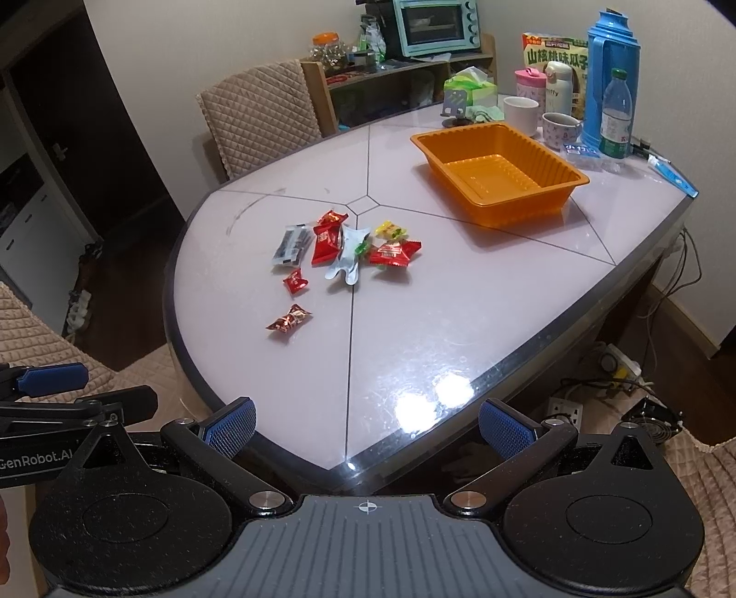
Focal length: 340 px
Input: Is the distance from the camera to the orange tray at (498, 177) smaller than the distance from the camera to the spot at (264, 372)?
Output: no
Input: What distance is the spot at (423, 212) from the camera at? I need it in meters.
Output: 0.537 m
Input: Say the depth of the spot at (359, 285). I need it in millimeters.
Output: 459 mm
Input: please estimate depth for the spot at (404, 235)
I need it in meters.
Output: 0.496 m
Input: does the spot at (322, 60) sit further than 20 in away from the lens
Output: yes
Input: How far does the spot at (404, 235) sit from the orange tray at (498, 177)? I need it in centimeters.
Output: 24.6 cm
